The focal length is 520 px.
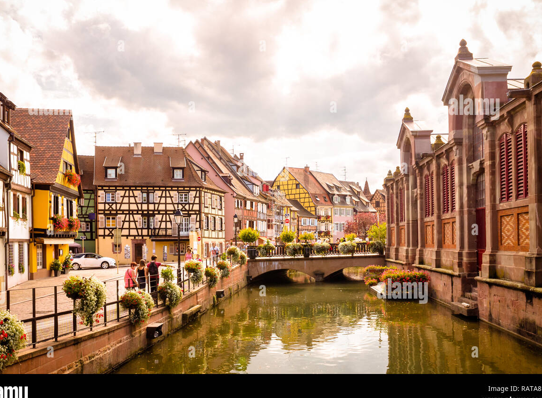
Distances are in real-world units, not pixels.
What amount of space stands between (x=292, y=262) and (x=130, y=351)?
96.0 ft

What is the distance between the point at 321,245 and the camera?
44733mm

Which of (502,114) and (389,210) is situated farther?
(389,210)

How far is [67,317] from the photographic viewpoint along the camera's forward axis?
39.7ft

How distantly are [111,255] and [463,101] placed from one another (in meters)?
36.4

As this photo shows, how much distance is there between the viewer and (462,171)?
24260 millimetres

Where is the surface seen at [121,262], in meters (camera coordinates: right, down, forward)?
(-13.87, 5.92, 48.30)

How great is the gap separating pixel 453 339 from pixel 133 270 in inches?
452

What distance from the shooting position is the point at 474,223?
2395 centimetres

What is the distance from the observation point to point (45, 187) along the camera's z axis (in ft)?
99.9

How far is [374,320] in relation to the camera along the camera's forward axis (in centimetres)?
2418

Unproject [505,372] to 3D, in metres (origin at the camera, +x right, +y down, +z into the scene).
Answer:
(6.12, 4.53, 13.77)

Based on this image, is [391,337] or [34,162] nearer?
[391,337]

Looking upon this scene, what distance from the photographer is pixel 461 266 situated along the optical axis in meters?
24.0

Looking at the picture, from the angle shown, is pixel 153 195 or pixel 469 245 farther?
pixel 153 195

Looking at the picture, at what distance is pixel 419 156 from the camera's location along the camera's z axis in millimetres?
33954

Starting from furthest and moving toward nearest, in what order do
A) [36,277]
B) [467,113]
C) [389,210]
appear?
1. [389,210]
2. [36,277]
3. [467,113]

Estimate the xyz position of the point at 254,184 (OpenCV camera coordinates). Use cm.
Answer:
(-218, -192, 7052)

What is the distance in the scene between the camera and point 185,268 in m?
24.2

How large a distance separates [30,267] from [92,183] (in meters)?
22.4

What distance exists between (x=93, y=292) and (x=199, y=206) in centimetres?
3870

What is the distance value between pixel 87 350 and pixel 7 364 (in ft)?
10.2

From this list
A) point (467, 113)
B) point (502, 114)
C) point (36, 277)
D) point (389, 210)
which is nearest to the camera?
point (502, 114)
